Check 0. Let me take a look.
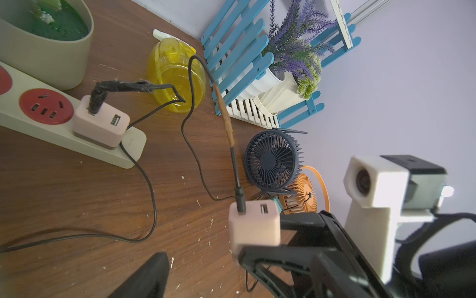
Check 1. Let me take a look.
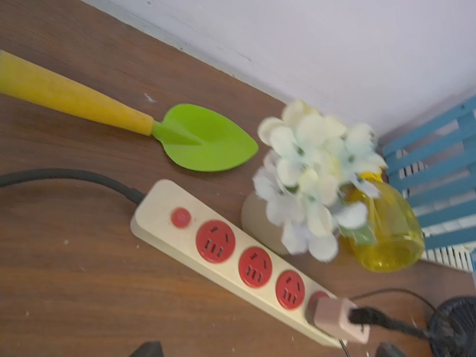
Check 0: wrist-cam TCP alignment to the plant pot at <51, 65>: Left: 20 centimetres, then up: 9 centimetres
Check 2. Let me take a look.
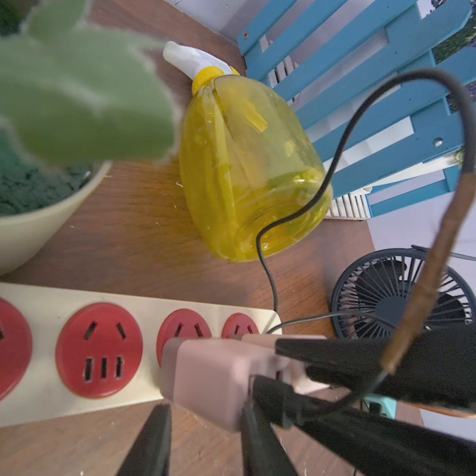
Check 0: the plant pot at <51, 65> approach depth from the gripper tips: 14 centimetres
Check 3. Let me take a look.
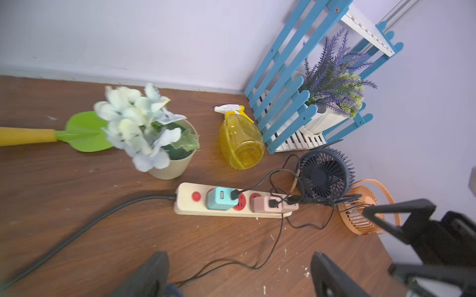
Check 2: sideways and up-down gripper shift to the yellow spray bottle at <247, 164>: Right: 3 centimetres, then up: 6 centimetres
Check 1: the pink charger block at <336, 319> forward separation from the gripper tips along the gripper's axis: 10 centimetres
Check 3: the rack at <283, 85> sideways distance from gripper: Right: 11 centimetres
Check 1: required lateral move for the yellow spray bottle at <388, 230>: Right
